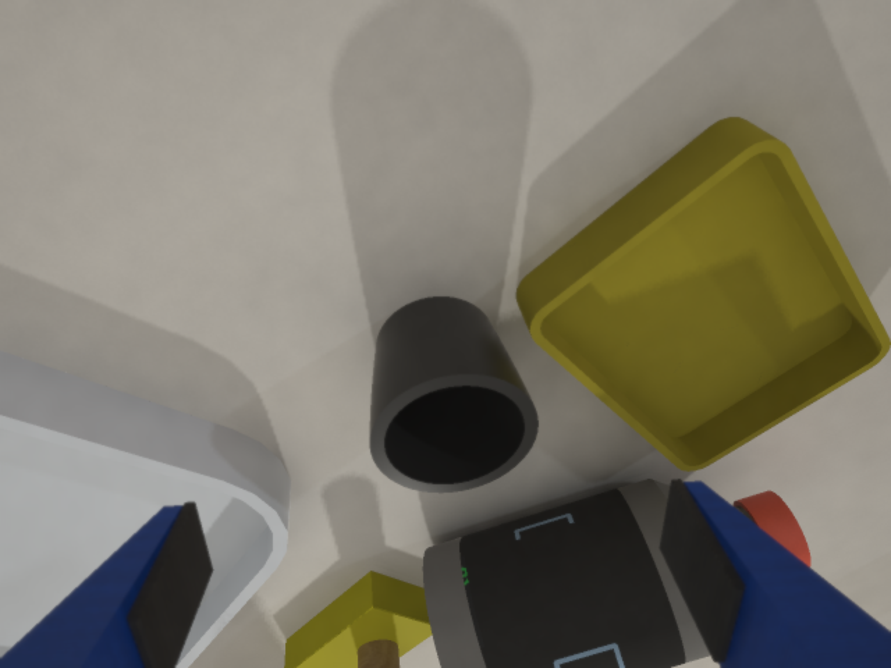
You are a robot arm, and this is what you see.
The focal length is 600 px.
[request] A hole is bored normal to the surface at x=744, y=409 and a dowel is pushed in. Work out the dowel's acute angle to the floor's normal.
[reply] Approx. 89 deg.
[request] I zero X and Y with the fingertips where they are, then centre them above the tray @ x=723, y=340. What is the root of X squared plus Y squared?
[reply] Approx. 4.0 inches.
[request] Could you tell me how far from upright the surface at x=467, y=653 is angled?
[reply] Approx. 41 deg.
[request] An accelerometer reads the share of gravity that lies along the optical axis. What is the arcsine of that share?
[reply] Approx. 51 deg.
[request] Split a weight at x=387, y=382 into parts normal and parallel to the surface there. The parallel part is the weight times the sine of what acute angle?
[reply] Approx. 85 deg.
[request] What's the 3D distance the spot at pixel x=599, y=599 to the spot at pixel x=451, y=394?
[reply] Approx. 3.4 inches.
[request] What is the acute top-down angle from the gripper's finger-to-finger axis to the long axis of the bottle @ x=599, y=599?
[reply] Approx. 16 deg.
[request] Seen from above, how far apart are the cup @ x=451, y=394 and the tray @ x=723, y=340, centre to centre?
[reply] Approx. 3.4 inches.
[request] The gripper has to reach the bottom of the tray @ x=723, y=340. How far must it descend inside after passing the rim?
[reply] Approx. 0.6 inches.
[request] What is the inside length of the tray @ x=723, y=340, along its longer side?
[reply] Approx. 4.0 inches.
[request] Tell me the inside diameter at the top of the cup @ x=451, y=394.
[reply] Approx. 1.5 inches.
